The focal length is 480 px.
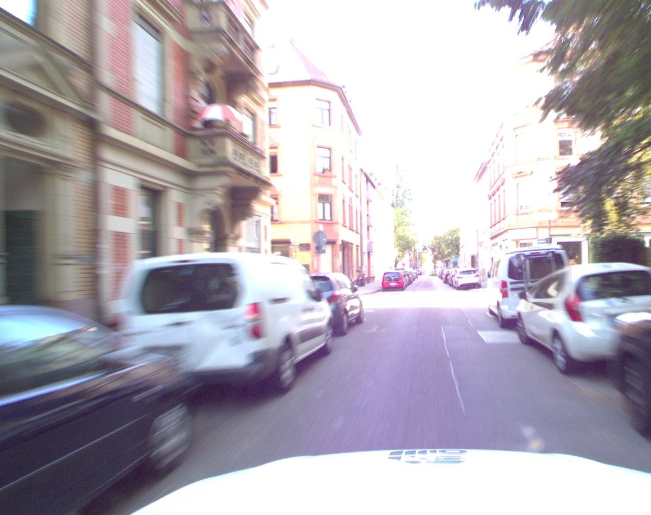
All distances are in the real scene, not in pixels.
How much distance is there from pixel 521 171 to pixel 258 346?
1139 inches

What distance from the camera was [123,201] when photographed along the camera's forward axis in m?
11.0

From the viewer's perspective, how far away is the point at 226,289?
583 cm

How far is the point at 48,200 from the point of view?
30.7ft

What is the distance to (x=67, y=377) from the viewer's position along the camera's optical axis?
3.34 metres

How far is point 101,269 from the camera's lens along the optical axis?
33.3ft

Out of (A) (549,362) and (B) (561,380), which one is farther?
(A) (549,362)

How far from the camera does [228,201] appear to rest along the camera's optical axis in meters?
15.9

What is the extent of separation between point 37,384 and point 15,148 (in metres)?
6.80

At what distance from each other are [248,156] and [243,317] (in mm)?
10029

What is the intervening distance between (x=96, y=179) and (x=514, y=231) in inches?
1043

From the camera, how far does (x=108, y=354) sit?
3.71 m

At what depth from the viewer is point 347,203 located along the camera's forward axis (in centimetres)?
3820

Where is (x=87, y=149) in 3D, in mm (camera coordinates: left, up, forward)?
(4284, 1982, 10170)

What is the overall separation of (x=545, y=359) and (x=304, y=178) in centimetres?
2806

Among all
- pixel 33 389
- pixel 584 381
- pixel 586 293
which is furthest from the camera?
pixel 586 293

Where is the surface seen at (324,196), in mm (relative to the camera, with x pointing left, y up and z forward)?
(-254, 4436, 36765)

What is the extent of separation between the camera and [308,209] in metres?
34.0

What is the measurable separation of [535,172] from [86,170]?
87.1 ft

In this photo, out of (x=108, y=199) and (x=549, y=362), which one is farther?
(x=108, y=199)

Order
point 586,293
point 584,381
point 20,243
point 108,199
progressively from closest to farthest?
point 584,381
point 586,293
point 20,243
point 108,199

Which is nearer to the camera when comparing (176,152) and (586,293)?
(586,293)

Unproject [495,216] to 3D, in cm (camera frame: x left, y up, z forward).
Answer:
(-1427, 342, 3832)
